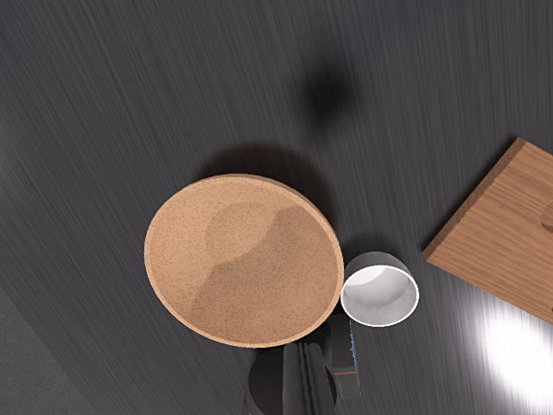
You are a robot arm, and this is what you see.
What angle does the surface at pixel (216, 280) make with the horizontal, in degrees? 32
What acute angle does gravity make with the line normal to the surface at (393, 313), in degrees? 86
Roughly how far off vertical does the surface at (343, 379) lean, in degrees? 90
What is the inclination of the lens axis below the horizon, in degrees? 65
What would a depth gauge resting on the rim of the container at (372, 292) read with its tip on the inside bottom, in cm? 1.8
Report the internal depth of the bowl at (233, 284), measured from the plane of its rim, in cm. 3.4
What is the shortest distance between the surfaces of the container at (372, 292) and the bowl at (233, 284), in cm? 0.9
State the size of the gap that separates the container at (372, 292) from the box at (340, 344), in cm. 1.2
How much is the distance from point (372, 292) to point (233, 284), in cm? 10.4
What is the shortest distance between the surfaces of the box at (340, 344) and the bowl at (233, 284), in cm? 2.4
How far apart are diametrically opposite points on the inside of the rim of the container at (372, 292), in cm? 4.9
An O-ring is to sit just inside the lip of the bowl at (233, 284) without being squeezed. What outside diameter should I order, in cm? 11.9
